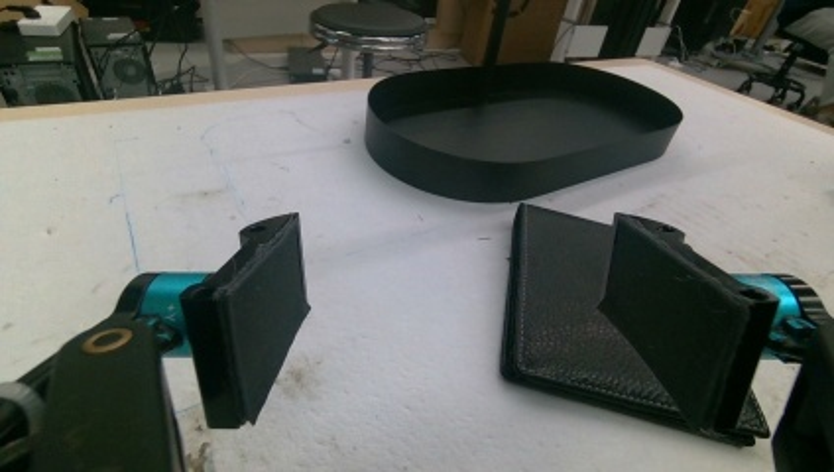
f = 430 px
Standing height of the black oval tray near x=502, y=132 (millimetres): 29
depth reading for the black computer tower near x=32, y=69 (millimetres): 1046
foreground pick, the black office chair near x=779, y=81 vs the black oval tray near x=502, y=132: black oval tray
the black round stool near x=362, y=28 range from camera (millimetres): 1025
